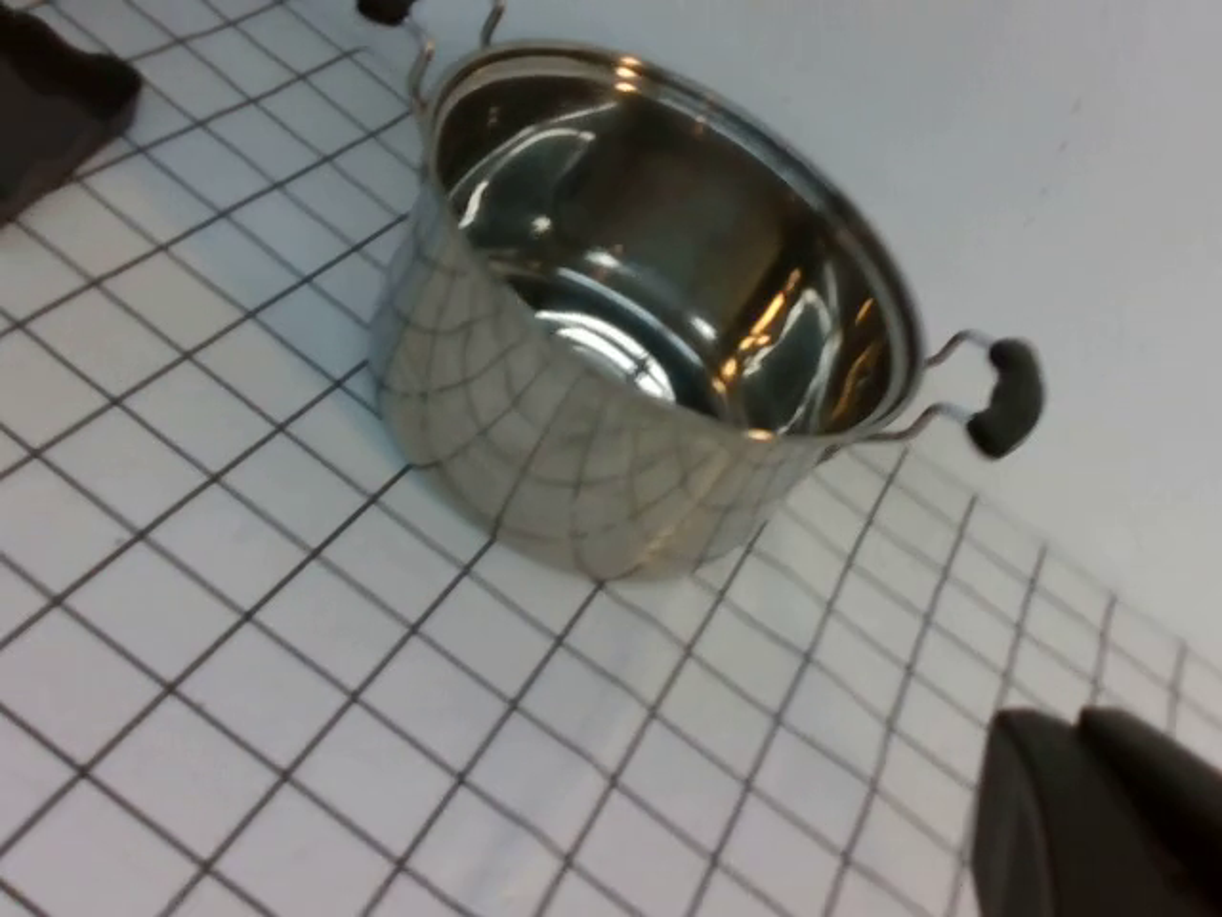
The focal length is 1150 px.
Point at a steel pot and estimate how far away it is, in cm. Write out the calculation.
Pixel: (642, 316)
Endpoints: (480, 520), (789, 149)
Size in pixels = sqrt((789 - 480)^2 + (520 - 149)^2) = 483 px
Physical size ≈ 23.1 cm
Distance = focal length * physical size / size in pixels = 1150 * 23.1 / 483 = 55.0 cm
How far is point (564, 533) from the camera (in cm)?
48.8
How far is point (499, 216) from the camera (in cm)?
54.6
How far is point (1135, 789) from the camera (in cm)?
9.7
